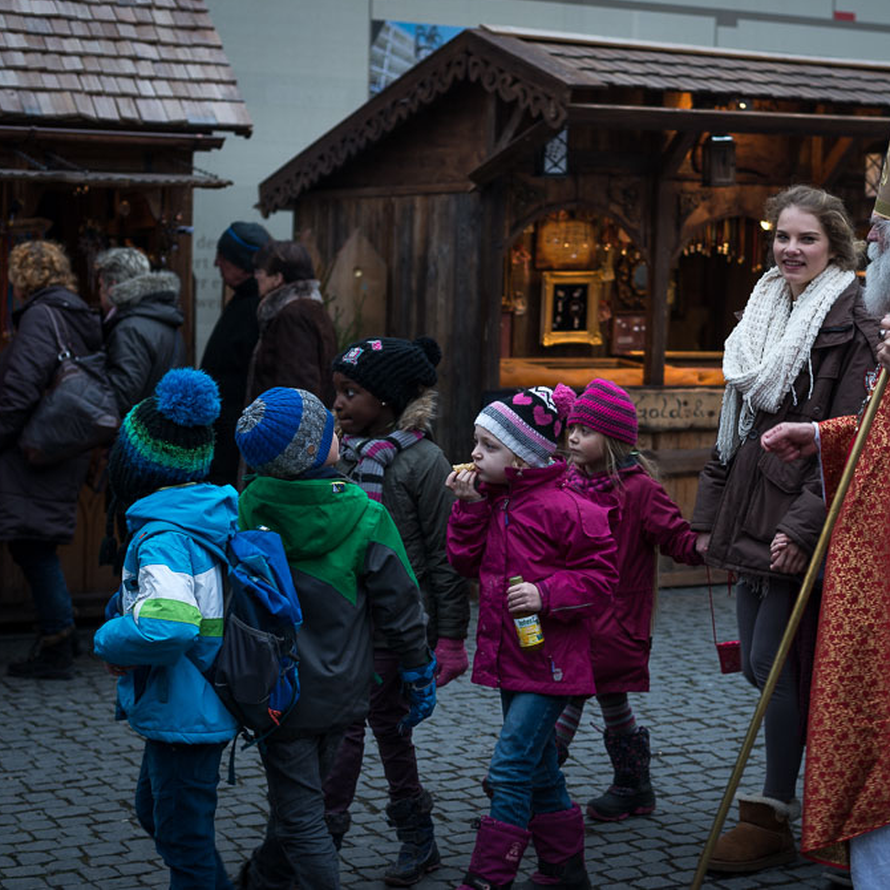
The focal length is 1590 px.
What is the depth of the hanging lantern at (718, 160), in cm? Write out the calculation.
Edge pixels: (718, 134), (718, 187)
True span ≈ 29.0 cm
Span in pixels = 187 - 134 = 53 px
Depth = focal length · true span / span in pixels = 1590 · 29.0 / 53 = 870.0 cm
